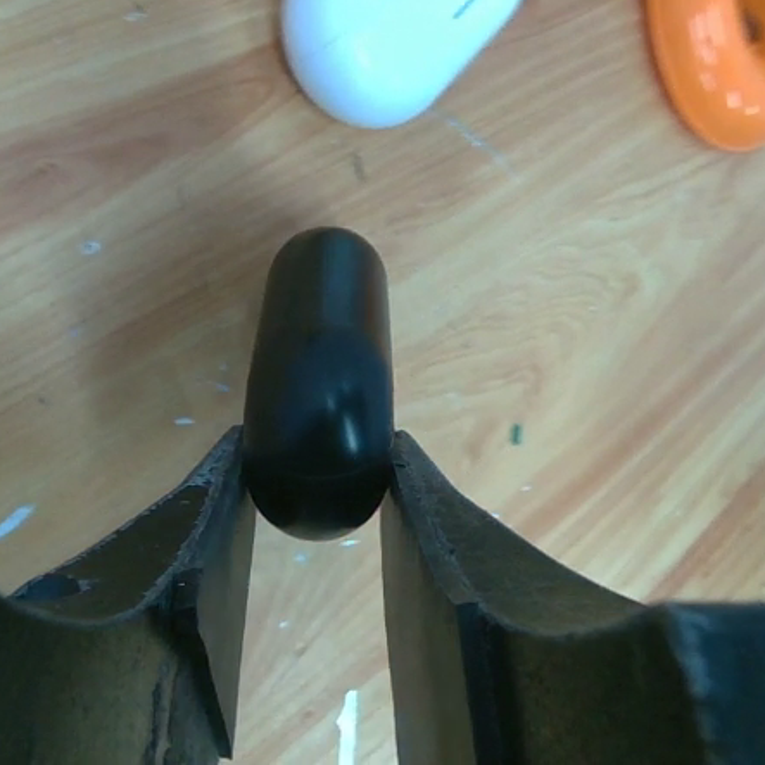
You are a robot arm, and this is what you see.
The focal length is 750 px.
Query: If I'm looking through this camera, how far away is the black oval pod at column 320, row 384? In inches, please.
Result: 4.6
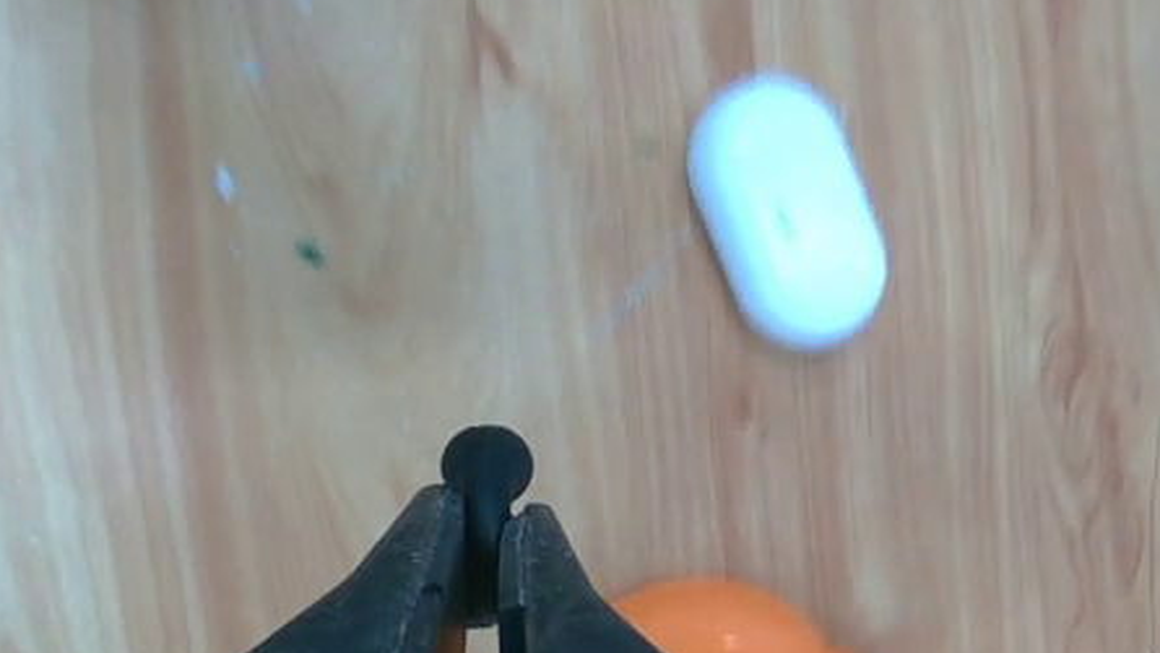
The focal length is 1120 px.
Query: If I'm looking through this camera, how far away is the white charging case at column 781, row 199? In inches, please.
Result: 10.4
